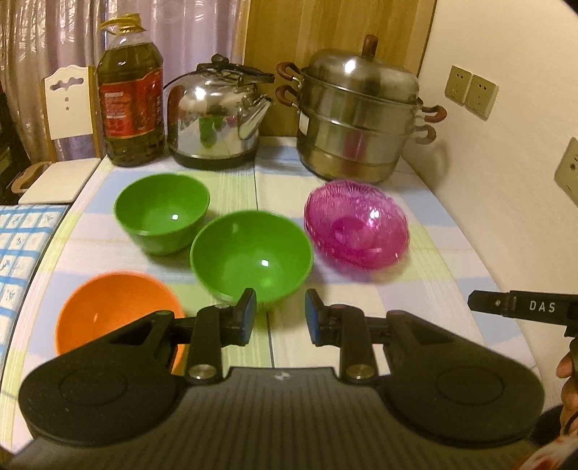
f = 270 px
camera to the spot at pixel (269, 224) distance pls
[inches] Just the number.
15.0
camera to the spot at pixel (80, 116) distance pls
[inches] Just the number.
41.0
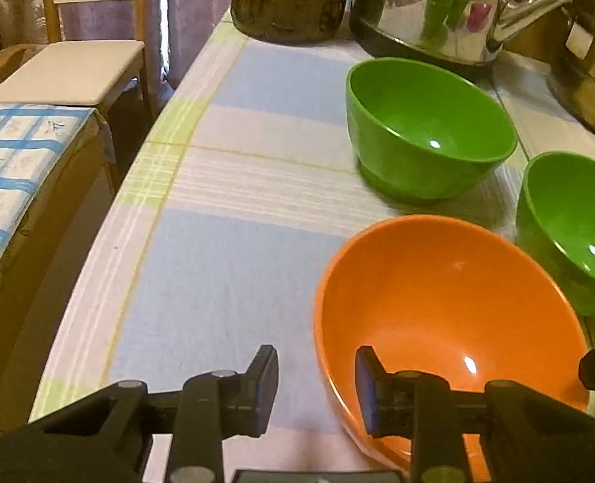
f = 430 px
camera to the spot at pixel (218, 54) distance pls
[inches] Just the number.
19.3
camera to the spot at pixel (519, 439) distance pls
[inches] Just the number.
2.5
